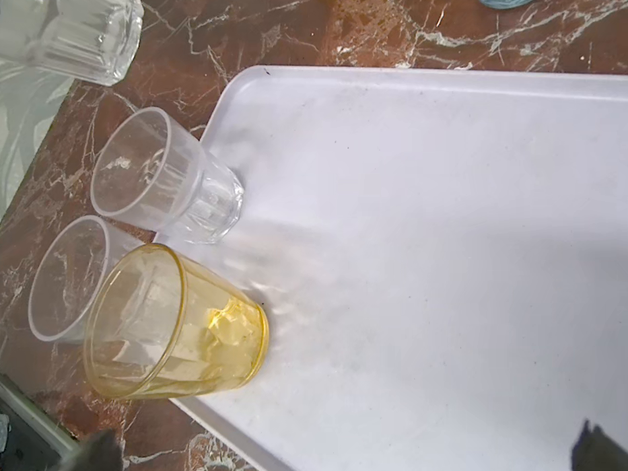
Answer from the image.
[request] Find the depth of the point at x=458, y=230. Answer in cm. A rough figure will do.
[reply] Approx. 28 centimeters
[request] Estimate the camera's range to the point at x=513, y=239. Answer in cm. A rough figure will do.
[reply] Approx. 26 centimeters
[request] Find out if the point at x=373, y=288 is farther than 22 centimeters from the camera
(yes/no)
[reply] Yes
